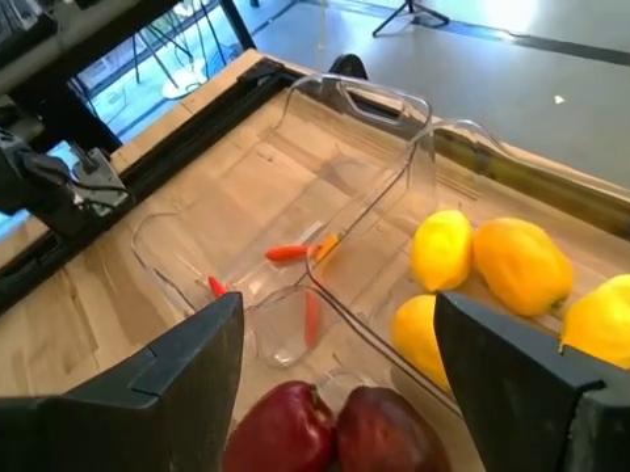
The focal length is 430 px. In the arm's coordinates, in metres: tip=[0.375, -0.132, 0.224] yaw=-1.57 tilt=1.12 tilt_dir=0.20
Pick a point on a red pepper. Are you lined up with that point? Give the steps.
Red pepper: pixel (282, 434)
Where the gripper would land if it went straight down: below the picture
Gap right in the picture ≈ -0.095 m
Gap up in the picture ≈ 0.027 m
Picture right, in the arm's axes = (cos(yaw), sin(yaw)) = (cos(-1.57), sin(-1.57)) = (0.001, -1.000)
Picture up, in the arm's axes = (-sin(yaw), cos(yaw)) = (1.000, 0.001)
Move = gap right × picture right + gap up × picture up = -0.095 × (0.001, -1.000) + 0.027 × (1.000, 0.001) = (0.027, 0.095) m
New position = tip + move = (0.375, -0.132) + (0.027, 0.095) = (0.402, -0.037) m
Distance to move = √(0.027² + 0.095²) = 0.099 m
Lined up (within 0.02 m)? 0.099 ≥ 0.02, so no
